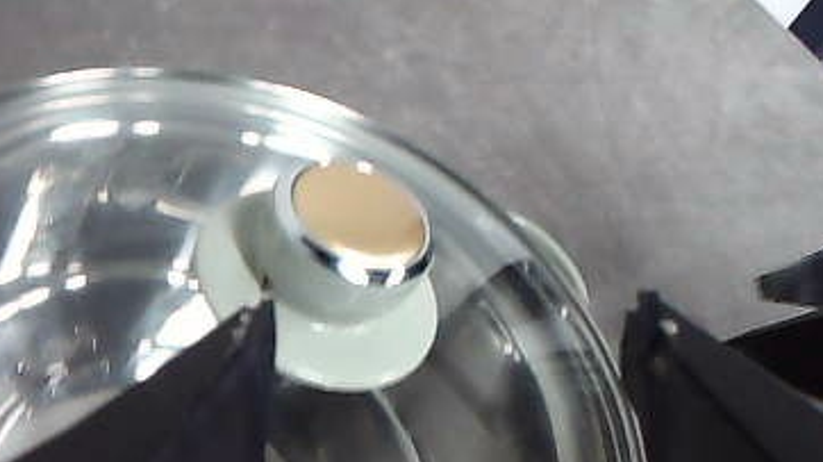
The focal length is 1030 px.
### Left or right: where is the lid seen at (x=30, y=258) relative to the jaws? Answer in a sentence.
Relative to the gripper, the lid seen at (x=30, y=258) is on the left.

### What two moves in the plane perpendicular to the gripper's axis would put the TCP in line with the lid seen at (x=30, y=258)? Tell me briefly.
It's 13.8 centimeters left and 8.9 centimeters down.

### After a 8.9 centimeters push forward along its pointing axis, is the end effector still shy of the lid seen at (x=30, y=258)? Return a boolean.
True

